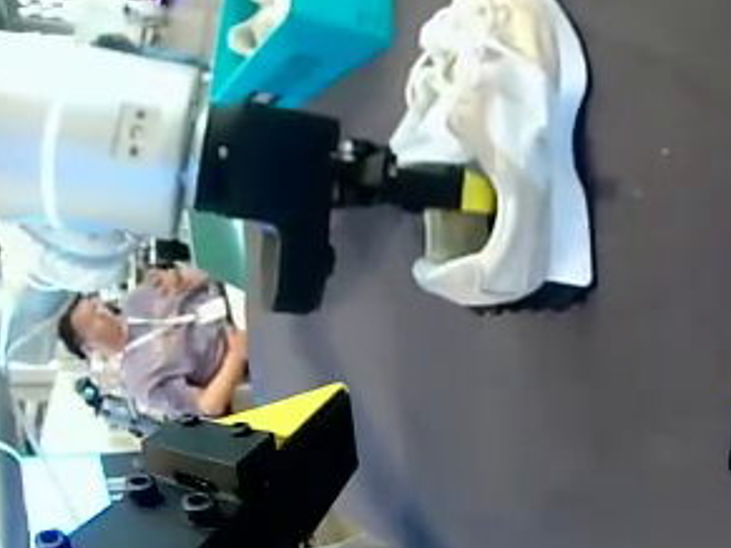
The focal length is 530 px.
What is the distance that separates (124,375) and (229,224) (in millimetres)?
750

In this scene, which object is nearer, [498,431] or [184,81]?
[184,81]

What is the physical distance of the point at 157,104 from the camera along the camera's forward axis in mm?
242

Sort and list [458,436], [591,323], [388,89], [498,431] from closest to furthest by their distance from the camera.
[591,323] < [498,431] < [458,436] < [388,89]

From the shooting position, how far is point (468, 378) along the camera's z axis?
0.492 meters

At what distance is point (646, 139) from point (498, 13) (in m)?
0.146

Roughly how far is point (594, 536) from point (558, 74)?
373 mm

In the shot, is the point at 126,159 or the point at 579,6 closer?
the point at 126,159

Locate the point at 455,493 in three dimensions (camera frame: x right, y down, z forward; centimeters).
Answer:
(8.1, 23.5, 52.6)

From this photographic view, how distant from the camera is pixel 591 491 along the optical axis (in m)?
0.371

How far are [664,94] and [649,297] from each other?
142 mm

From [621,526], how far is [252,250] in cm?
86.3

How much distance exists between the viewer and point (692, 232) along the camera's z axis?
28.7cm

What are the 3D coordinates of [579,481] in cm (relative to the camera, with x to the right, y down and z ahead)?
(16.0, 17.4, 38.3)

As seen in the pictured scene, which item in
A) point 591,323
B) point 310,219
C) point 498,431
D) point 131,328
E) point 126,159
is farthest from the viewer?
point 131,328

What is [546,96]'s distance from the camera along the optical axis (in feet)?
1.110

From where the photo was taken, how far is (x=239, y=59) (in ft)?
2.821

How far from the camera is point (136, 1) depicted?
5.779 meters

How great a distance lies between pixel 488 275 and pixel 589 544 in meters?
0.252

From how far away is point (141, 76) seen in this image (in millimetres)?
243

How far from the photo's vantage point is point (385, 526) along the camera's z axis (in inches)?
26.46

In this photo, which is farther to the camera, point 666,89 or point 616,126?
point 616,126

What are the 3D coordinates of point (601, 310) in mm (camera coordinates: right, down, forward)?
(169, 29, 355)
